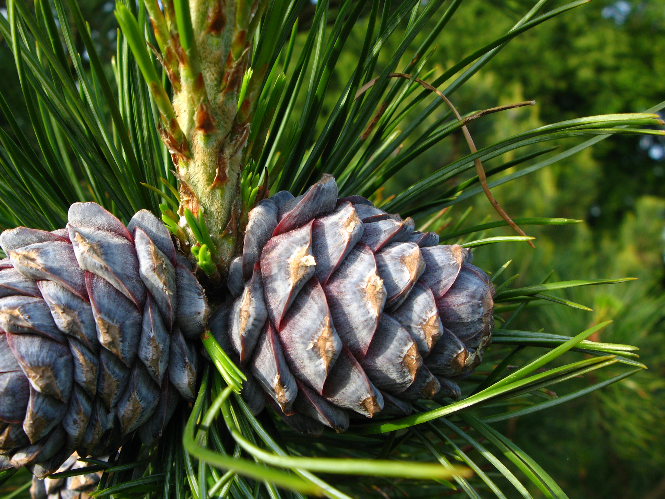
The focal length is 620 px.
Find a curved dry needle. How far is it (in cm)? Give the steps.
Pixel: (466, 137)
Opposite edges: (397, 71), (534, 246)
Apparent size = √((534 - 397)² + (246 - 71)²) = 222 px
Real size ≈ 5.3 cm
Distance from the camera = focal length · real size / apparent size = 620 · 5.3 / 222 = 14.8 cm
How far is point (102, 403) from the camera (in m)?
0.127
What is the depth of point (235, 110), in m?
0.134
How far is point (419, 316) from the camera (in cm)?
12.8
